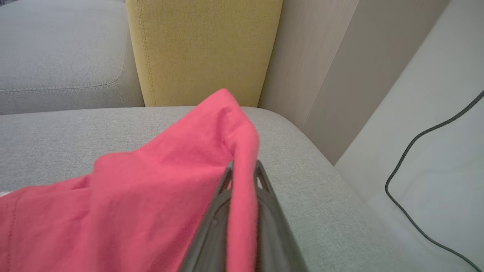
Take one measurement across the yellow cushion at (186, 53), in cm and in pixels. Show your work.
Real size: about 29.8 cm
Edge pixels: (134, 53), (270, 53)
Size in pixels = 270 - 134 = 136 px
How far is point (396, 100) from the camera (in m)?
0.452
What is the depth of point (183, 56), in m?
0.375
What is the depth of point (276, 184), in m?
0.233
